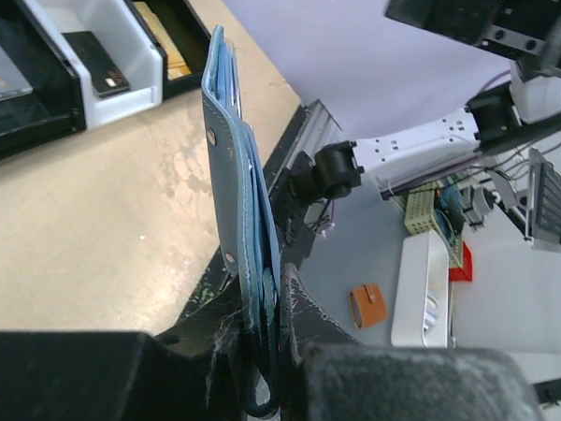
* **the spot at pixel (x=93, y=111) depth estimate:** 16.7 inches
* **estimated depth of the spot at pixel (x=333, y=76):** 33.0 inches
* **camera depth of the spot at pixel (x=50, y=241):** 15.4 inches
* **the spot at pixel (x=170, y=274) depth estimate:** 18.8 inches
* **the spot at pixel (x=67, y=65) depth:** 15.2 inches
